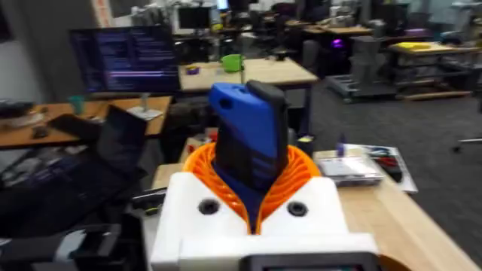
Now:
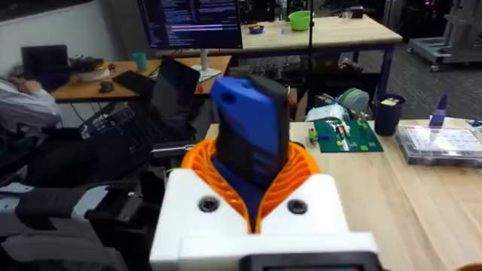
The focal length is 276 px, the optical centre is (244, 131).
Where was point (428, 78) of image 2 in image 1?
[343, 109]
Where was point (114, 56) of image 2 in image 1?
[40, 96]
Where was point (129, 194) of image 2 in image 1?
[104, 235]
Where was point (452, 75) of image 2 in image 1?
[360, 106]
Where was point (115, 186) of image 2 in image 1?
[90, 229]
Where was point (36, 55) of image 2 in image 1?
out of view
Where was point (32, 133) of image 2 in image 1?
out of view
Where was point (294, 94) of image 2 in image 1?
hidden
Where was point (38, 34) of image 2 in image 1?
out of view
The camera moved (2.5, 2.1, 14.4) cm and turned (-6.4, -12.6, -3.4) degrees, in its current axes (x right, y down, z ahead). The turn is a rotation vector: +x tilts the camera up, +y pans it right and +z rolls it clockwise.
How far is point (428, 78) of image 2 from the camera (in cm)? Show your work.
Match in image 1: (343, 109)
Lens distortion: small
Corrected for the turn = (343, 109) rotated by (6.4, 12.6, 3.4) degrees = (423, 82)
Shift in x = 423 - 428 = -5 px, too small to triangulate
Depth by eye ≈ 333.3 cm
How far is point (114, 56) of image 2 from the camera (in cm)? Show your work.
Match in image 1: (40, 96)
Lens distortion: small
Corrected for the turn = (40, 96) rotated by (6.4, 12.6, 3.4) degrees = (122, 61)
Shift in x = 122 - 114 = 8 px, too small to triangulate
Depth by eye ≈ 315.2 cm
